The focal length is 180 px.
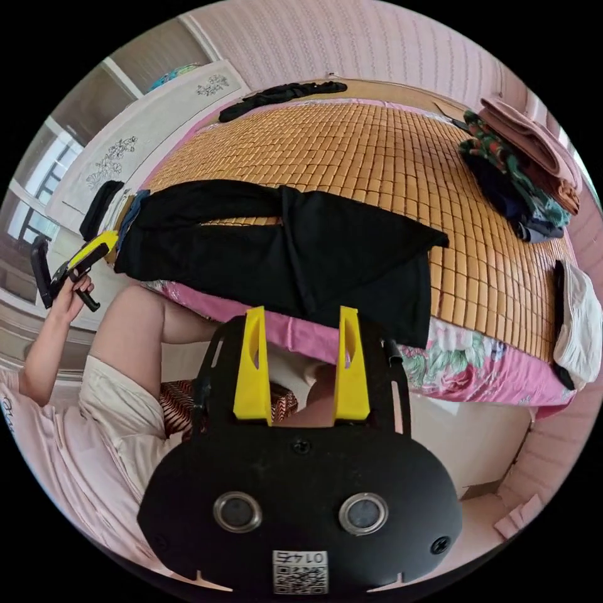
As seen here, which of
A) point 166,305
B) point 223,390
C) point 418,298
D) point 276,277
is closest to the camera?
point 223,390

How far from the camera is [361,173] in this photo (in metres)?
0.27

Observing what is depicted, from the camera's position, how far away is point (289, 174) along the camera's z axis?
0.30 meters

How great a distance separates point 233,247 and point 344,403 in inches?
11.23

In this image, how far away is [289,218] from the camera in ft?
0.82

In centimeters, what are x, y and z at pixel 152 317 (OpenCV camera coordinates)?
(-39.5, 2.7, 36.1)

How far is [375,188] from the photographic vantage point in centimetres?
25.0

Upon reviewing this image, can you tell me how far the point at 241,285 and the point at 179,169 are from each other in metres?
0.68

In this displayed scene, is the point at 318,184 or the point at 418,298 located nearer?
the point at 418,298

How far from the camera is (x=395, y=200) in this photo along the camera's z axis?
23.5 cm

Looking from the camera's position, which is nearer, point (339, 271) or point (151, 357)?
point (339, 271)

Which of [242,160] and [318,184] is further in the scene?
[242,160]

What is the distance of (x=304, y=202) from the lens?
252 mm

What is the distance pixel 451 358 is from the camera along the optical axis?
0.17 metres

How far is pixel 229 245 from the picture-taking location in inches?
10.89

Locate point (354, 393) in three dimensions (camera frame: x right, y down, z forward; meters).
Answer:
(0.021, 0.035, 0.064)

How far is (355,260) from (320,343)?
11.9cm

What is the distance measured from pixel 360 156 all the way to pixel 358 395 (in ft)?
1.41

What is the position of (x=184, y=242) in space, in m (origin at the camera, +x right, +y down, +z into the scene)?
(-0.249, -0.137, 0.309)

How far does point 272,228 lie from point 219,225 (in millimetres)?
121

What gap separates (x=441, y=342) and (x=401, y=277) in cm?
10.0

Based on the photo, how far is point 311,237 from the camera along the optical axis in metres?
0.24

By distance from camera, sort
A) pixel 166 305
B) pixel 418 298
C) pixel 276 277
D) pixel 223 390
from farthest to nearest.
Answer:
pixel 166 305, pixel 276 277, pixel 418 298, pixel 223 390
